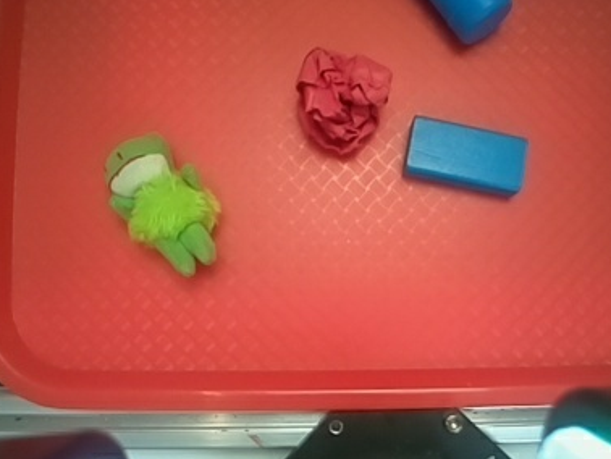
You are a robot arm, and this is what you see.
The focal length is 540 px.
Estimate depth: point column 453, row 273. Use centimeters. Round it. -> Close to 29 cm.
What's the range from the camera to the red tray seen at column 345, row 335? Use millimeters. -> Maybe 288 mm.
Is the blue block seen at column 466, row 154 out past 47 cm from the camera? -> No.
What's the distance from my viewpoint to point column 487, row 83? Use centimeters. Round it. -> Around 30 cm.
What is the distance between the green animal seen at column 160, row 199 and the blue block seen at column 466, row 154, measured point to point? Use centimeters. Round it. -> Straight line: 16 cm.
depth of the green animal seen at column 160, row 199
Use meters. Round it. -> Roughly 0.26 m from the viewpoint.
